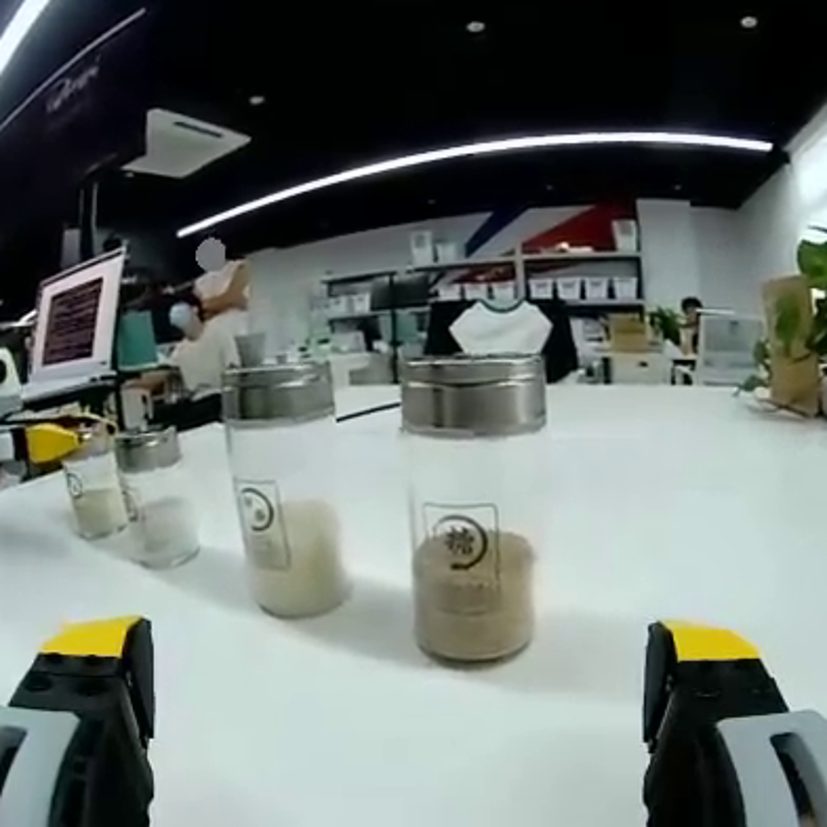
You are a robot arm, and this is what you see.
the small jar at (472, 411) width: 0.05 metres
